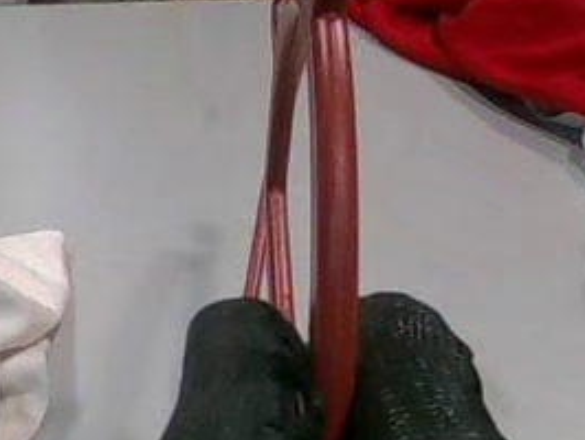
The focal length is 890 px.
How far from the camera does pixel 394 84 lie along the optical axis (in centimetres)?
55.9

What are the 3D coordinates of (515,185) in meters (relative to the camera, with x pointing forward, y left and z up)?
(0.433, -0.106, 0.016)

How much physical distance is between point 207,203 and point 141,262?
0.193 ft

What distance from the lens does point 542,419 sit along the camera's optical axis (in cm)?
27.9

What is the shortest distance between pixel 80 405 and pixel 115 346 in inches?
1.29

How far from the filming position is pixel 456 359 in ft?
0.259

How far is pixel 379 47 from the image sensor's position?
2.070 feet

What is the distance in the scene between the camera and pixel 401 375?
0.076 metres

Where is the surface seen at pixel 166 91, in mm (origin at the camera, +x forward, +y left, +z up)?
(535, 77, 77)

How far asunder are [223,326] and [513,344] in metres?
0.247

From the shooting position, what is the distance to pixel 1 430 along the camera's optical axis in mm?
249

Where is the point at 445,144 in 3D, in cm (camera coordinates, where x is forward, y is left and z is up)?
(47.4, -8.0, 3.9)

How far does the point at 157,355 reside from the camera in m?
0.298

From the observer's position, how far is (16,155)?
0.444 m

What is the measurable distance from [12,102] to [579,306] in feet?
1.106

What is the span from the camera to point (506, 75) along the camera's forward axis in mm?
517
